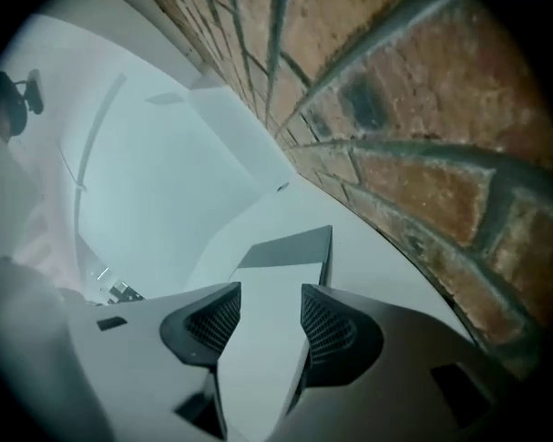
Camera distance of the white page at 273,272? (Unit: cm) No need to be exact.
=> about 24 centimeters
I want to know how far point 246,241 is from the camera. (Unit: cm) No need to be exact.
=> about 42 centimeters
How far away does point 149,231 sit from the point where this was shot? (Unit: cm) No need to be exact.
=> about 73 centimeters
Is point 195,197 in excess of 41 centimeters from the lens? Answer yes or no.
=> yes
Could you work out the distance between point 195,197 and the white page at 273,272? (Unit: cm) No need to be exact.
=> about 69 centimeters
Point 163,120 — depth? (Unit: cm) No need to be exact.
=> about 51 centimeters
